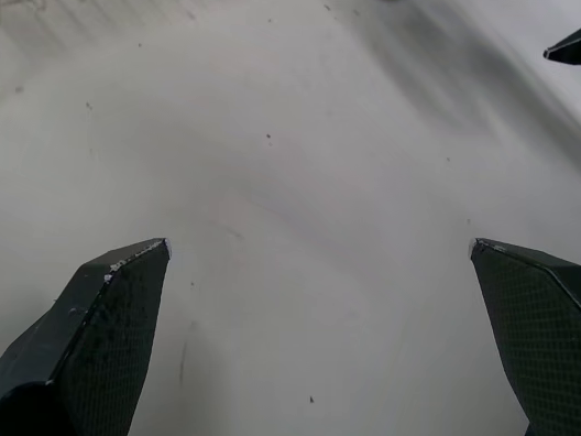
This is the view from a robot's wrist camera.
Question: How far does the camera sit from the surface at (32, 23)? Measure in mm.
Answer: 136 mm

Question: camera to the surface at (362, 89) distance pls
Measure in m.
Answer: 0.213 m

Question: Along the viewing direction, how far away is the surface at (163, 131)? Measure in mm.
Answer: 142 mm

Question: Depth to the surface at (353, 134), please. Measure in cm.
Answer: 19.3 cm

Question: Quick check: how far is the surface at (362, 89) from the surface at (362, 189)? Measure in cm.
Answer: 6.2 cm

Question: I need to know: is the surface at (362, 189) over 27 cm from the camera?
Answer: no

